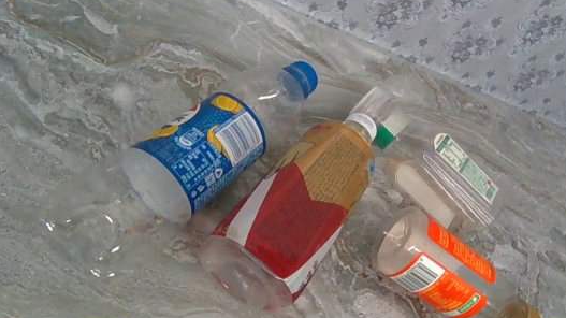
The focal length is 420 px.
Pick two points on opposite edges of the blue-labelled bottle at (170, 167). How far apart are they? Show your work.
Real size ≈ 22.7 cm
Opposite edges: (63, 247), (310, 64)
Size in pixels = √((310 − 63)² + (247 − 64)²) = 307 px
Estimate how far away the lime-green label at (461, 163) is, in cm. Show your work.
Real size ≈ 7.5 cm
Opposite edges: (436, 137), (494, 196)
Size in pixels = √((494 − 436)² + (196 − 137)²) = 83 px
Depth = focal length × real size / size in pixels = 420 × 7.5 / 83 = 38.0 cm
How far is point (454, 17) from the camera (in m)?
0.492
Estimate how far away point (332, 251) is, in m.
0.343
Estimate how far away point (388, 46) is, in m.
0.527
